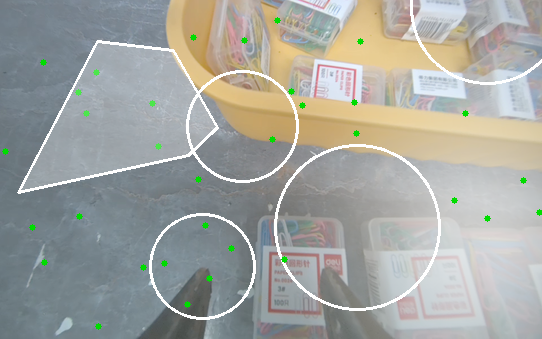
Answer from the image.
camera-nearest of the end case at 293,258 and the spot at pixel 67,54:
The end case at 293,258.
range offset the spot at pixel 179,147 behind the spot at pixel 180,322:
91 millimeters.
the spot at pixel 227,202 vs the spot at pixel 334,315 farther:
The spot at pixel 227,202.
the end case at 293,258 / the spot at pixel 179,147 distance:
117 millimeters.
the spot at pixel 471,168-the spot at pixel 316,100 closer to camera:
The spot at pixel 316,100.
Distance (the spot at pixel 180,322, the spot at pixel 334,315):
60 millimeters.
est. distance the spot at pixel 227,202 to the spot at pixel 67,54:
207 millimeters.
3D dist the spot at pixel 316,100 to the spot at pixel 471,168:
158 millimeters.
